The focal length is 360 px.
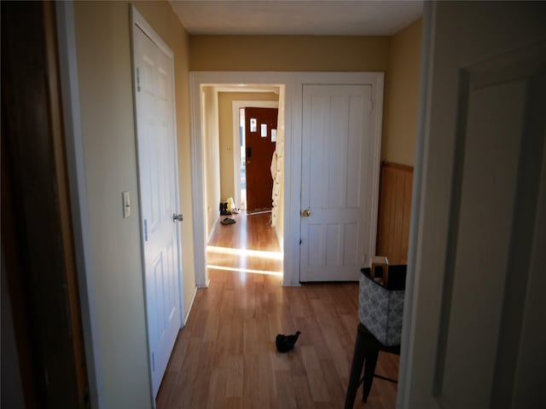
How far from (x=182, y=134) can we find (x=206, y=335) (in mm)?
1580

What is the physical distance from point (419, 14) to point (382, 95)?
0.78 metres

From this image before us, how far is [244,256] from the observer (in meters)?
4.50

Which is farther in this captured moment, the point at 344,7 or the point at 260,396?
the point at 344,7

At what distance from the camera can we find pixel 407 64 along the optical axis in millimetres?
2973

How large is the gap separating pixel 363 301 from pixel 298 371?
102cm

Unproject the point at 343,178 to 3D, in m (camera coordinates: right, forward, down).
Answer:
(0.68, 3.51, -0.25)

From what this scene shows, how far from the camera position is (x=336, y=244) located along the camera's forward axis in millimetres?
3637

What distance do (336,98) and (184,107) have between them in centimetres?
139

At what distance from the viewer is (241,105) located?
22.4ft

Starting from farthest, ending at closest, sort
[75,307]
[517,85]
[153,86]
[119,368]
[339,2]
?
[339,2] > [153,86] > [119,368] > [75,307] > [517,85]

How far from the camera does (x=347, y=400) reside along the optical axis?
5.87ft

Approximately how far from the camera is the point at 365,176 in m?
3.50

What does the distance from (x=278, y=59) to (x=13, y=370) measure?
3.05m

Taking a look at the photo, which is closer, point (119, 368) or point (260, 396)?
point (119, 368)

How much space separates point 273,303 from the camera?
326cm

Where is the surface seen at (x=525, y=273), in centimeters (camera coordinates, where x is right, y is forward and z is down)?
(36, 52, 10)

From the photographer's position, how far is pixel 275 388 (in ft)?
7.09

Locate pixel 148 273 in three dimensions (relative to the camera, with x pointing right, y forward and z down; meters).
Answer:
(-0.65, 1.89, 0.36)

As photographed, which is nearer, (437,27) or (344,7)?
(437,27)

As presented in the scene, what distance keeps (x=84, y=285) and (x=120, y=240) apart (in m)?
0.45

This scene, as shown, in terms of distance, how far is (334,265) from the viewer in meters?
3.68

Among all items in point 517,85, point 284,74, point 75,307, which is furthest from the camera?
point 284,74
